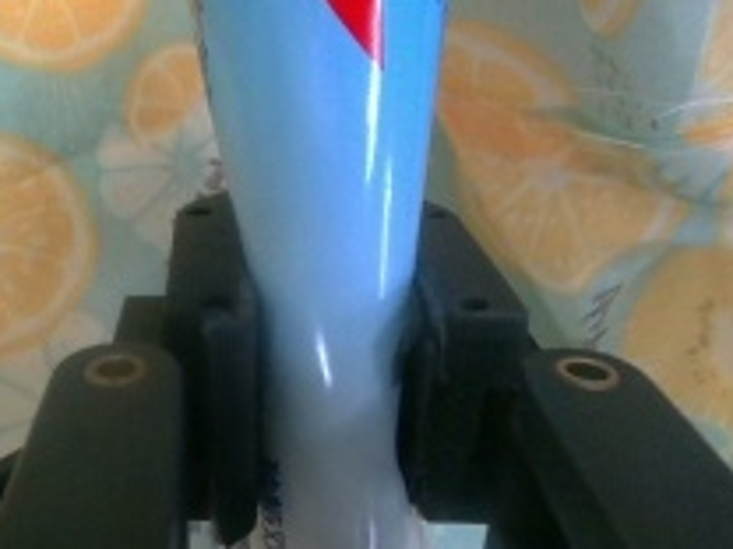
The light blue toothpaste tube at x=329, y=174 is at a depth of 3 inches.
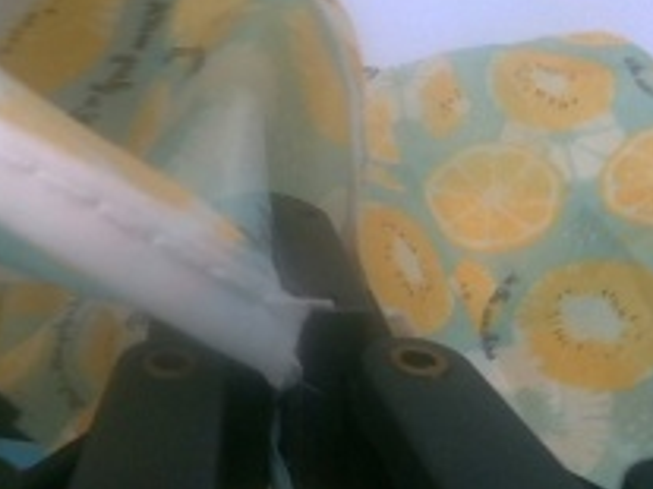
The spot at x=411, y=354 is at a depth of 3 inches.
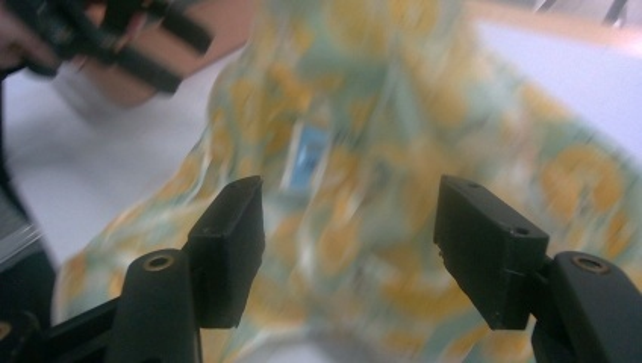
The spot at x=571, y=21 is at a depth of 16 inches.
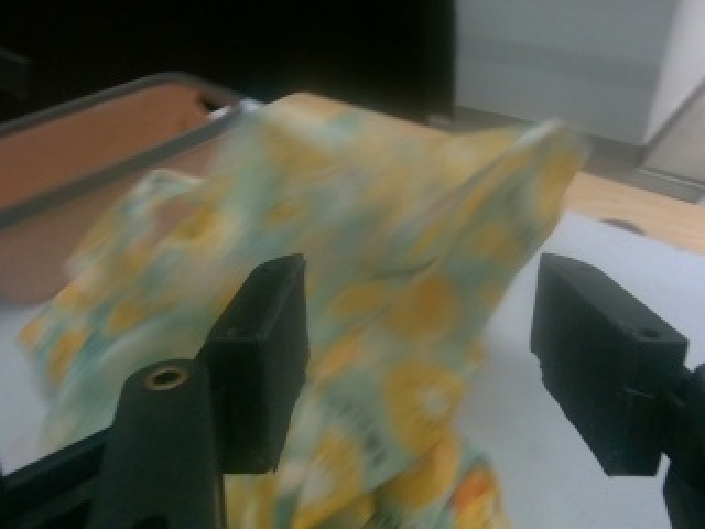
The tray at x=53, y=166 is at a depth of 21 inches.
